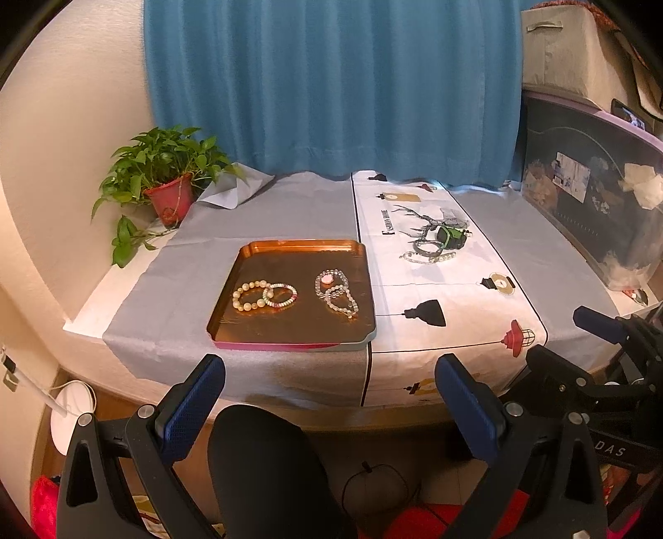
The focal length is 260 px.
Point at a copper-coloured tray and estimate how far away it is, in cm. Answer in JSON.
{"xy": [265, 332], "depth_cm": 35.9}
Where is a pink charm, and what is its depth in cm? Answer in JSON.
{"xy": [330, 279], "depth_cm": 43.5}
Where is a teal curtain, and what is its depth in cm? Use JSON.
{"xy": [331, 83], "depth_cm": 57.5}
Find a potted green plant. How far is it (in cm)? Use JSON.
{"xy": [165, 183], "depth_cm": 56.2}
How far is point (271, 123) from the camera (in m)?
0.654
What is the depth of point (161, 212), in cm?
59.4
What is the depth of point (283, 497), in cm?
18.8
